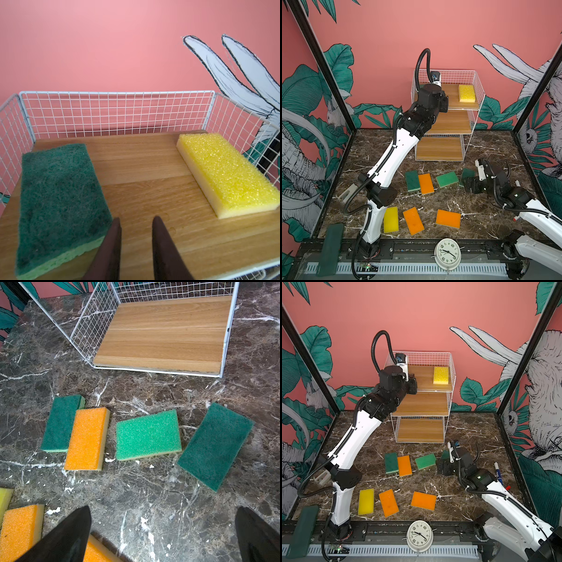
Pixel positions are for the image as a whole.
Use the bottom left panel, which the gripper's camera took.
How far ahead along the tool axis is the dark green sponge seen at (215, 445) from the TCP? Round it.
14cm
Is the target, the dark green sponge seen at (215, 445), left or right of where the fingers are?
Right
